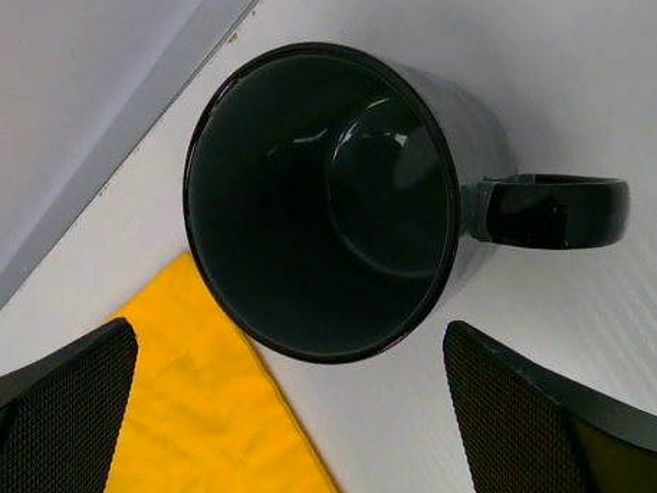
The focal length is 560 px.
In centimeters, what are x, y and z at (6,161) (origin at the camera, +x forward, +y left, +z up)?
(29.2, 17.3, 4.6)

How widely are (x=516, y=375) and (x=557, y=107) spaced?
0.131 metres

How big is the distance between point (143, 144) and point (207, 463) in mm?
184

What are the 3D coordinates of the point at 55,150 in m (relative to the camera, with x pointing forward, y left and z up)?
(0.309, 0.154, 0.054)

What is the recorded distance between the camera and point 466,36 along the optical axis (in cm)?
21.6

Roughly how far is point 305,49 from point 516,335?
0.449ft

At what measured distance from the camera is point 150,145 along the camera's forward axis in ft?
1.000

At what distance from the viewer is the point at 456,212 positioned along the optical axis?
0.440ft

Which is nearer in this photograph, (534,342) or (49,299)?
(534,342)

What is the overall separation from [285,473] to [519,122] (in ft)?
0.661

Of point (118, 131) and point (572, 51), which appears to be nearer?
point (572, 51)

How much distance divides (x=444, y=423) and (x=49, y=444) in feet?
0.592

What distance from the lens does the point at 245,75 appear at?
0.158m

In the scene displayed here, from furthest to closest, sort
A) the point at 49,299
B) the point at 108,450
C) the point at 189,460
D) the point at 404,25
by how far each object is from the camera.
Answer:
the point at 49,299 > the point at 189,460 > the point at 404,25 > the point at 108,450

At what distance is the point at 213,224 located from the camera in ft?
0.595

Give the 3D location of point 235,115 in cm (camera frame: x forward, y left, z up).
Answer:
(17.1, 2.8, 4.0)

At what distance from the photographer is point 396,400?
0.823ft

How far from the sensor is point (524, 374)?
0.347 ft

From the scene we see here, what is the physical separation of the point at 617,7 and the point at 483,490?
0.161m

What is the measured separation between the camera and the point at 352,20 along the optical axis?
0.778ft

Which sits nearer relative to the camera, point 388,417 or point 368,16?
point 368,16

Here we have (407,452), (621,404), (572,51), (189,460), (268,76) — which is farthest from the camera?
(189,460)

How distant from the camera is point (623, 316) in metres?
0.202
